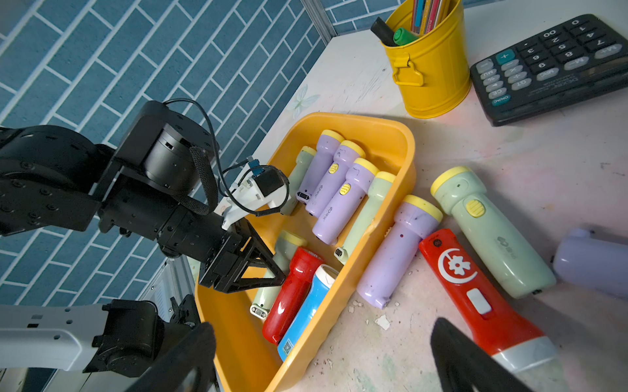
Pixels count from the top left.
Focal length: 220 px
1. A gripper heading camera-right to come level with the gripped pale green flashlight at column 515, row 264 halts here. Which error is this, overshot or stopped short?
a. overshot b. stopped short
b
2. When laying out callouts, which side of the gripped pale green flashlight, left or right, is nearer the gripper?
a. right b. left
b
